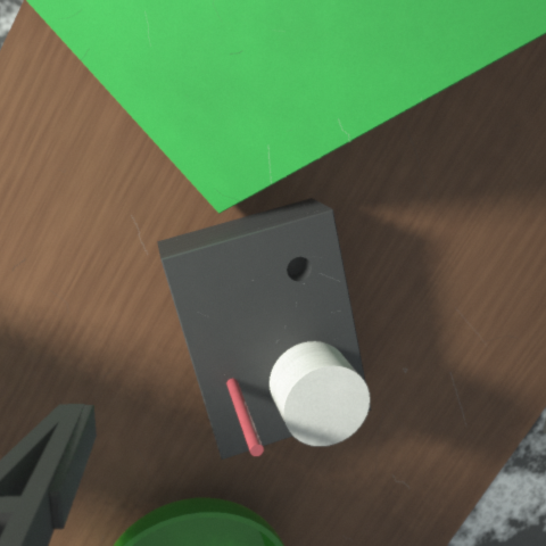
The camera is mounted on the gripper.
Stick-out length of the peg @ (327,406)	2 cm
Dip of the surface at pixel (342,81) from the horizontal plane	44 degrees
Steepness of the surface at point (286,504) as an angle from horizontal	0 degrees
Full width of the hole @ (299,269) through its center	1 cm
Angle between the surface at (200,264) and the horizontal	0 degrees
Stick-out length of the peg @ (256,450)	4 cm
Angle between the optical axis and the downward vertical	22 degrees
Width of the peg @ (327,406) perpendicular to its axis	3 cm
